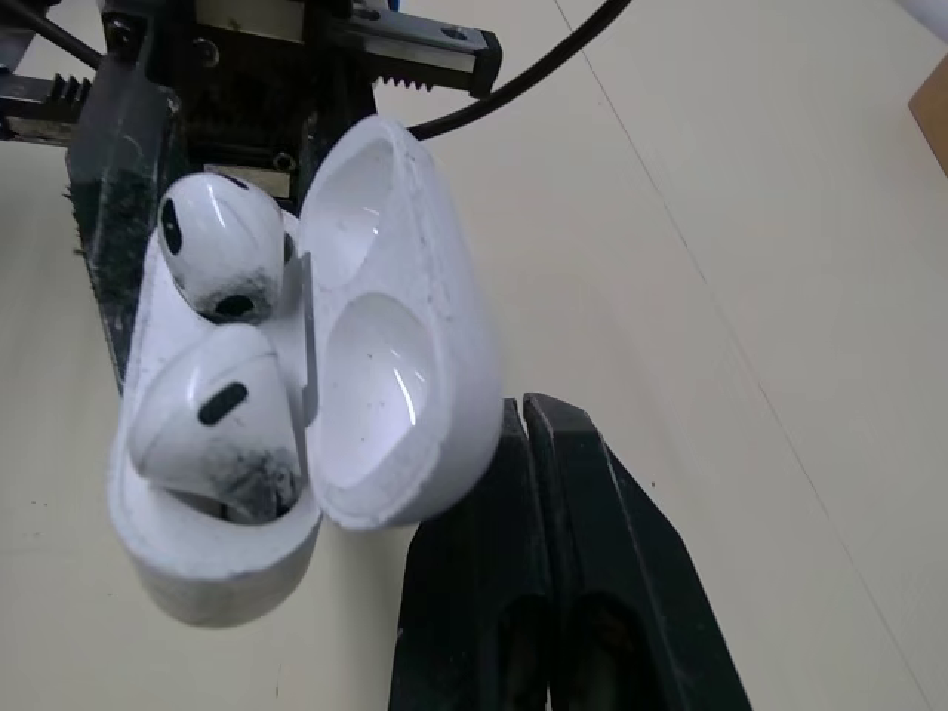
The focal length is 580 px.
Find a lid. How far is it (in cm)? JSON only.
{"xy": [394, 328], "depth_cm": 6.0}
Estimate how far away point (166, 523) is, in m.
0.057
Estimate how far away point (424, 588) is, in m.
0.061
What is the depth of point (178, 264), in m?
0.065
